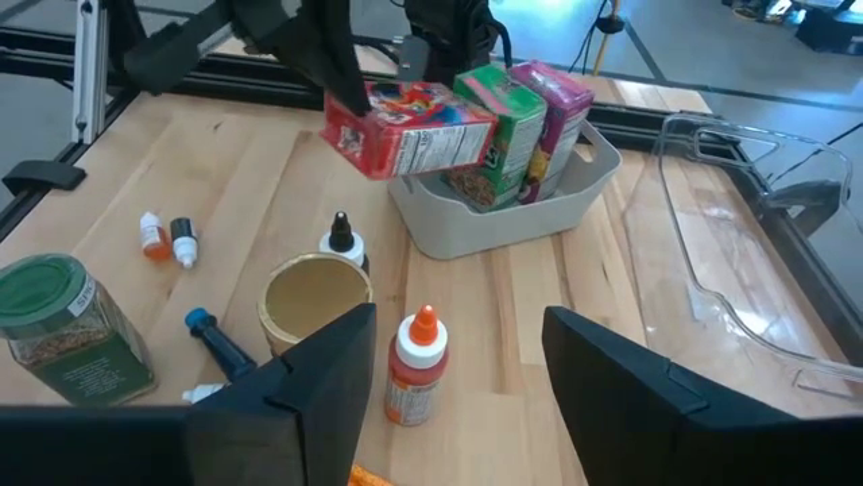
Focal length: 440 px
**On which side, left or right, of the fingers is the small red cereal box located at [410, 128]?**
left

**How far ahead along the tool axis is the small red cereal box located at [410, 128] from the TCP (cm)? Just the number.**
20.1

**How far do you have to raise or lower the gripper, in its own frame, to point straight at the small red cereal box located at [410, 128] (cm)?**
up by 2.6

